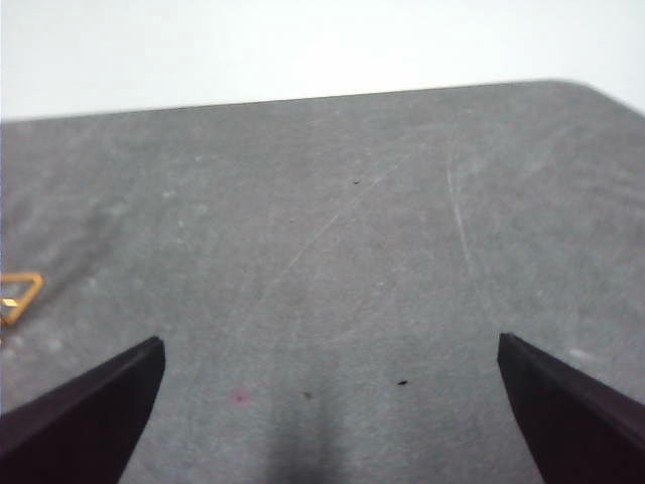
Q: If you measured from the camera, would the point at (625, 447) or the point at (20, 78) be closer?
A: The point at (625, 447).
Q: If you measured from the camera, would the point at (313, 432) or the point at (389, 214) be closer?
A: The point at (313, 432).
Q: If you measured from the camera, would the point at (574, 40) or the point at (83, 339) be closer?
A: The point at (83, 339).
